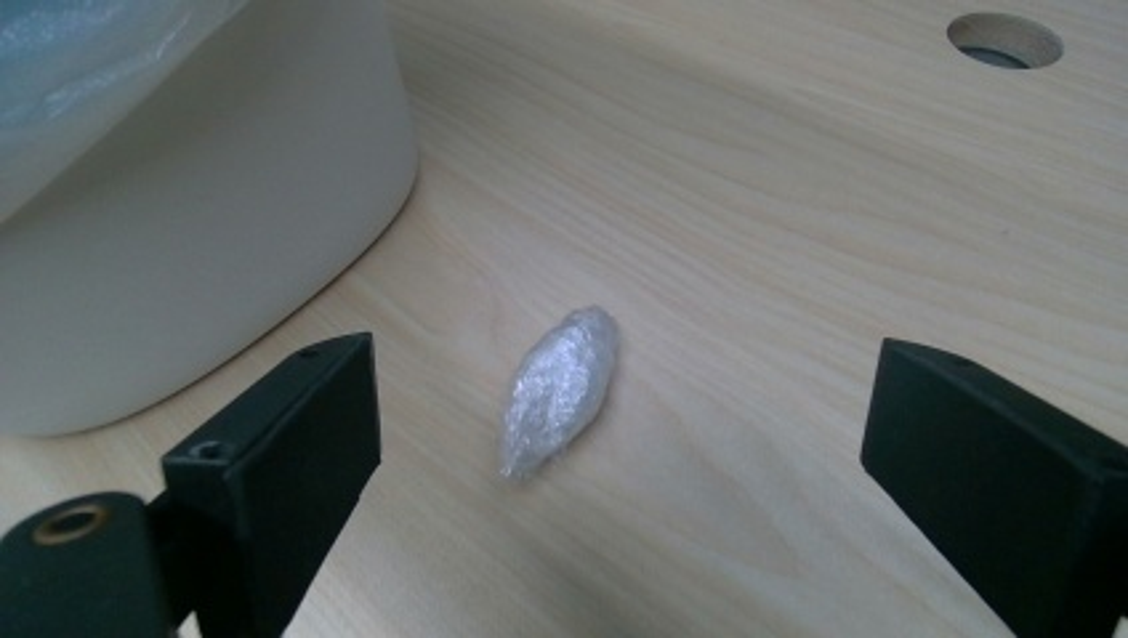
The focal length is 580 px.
If you measured the crumpled plastic wad with a tape, what would you get along its longest side? No need to be exact. Use a full sentence. If something is missing from the image, reply 'null'.
The real-world length of the crumpled plastic wad comes to approximately 2 inches.

